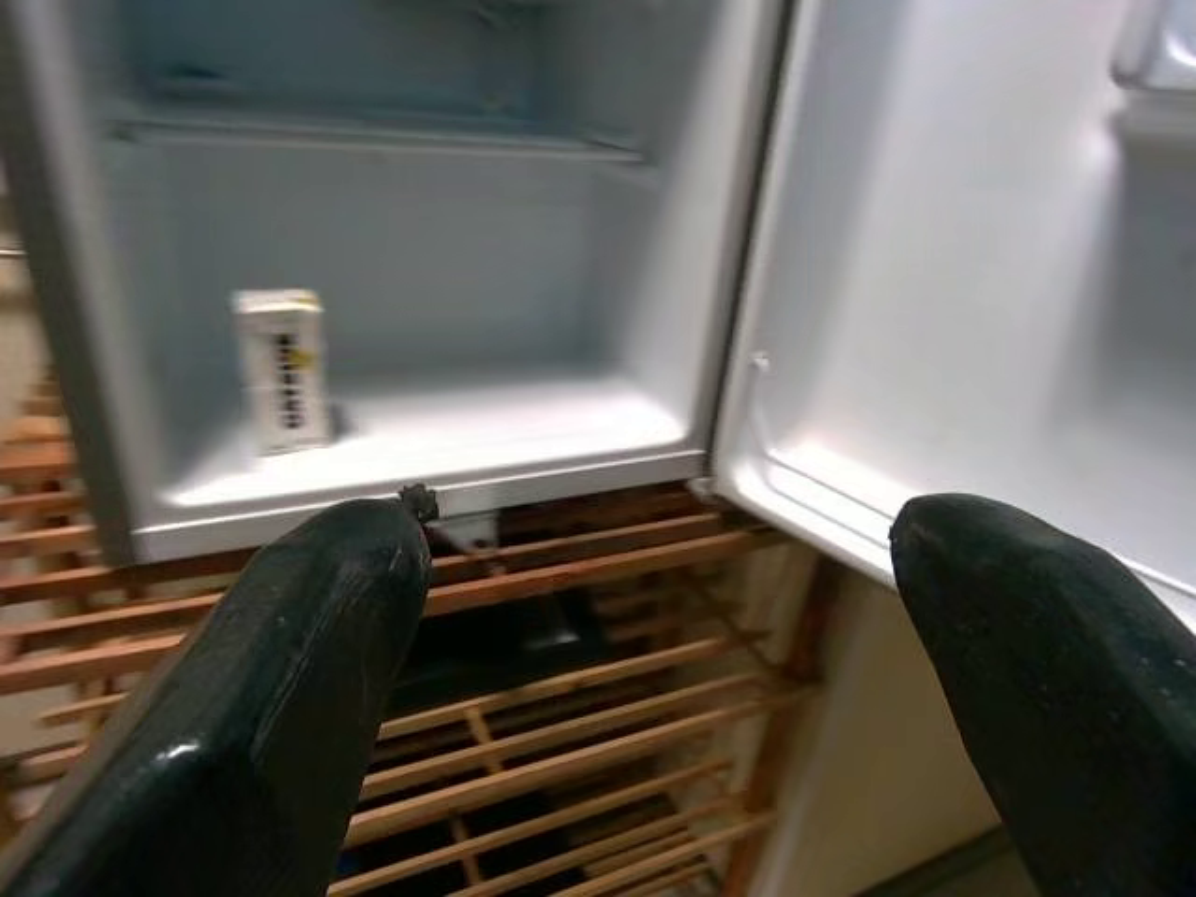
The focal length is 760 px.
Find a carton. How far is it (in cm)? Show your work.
Pixel: (283, 367)
Edges: (274, 290), (299, 448)
Size in pixels = sqrt((299 - 274)^2 + (448 - 290)^2) = 160 px
Physical size: about 9.9 cm
Depth = focal length * physical size / size in pixels = 760 * 9.9 / 160 = 47.0 cm
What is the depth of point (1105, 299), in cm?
31.7
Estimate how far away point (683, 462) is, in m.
0.538
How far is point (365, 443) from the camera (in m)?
0.494
